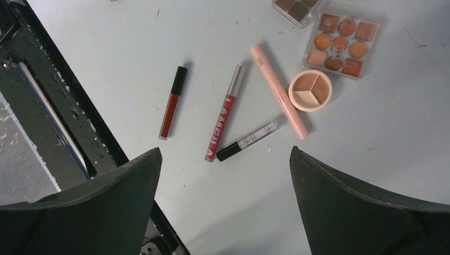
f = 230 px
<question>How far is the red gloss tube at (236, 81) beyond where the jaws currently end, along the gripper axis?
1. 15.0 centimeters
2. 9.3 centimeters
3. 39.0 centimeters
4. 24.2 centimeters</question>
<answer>1</answer>
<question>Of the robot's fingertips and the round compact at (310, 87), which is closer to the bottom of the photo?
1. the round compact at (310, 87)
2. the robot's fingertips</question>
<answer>2</answer>
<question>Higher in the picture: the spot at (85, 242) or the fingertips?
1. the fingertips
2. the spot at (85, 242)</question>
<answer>1</answer>
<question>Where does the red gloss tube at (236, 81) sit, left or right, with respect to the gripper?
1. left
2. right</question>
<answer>2</answer>
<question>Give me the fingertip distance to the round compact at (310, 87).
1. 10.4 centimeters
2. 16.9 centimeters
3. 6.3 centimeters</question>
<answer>2</answer>
